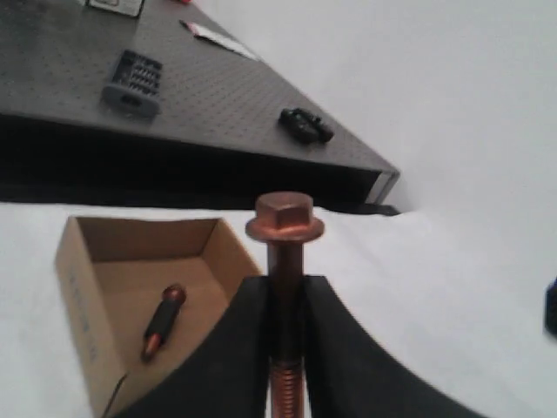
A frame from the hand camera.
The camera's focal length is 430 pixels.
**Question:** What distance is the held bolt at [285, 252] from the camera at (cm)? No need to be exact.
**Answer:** 10

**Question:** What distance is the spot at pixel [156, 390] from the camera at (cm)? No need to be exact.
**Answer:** 7

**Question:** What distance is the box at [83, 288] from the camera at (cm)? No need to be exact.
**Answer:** 31

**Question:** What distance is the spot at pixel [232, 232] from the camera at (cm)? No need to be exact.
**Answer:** 42

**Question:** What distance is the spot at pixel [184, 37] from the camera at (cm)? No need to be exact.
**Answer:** 102

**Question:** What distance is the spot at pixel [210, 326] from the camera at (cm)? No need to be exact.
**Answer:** 38

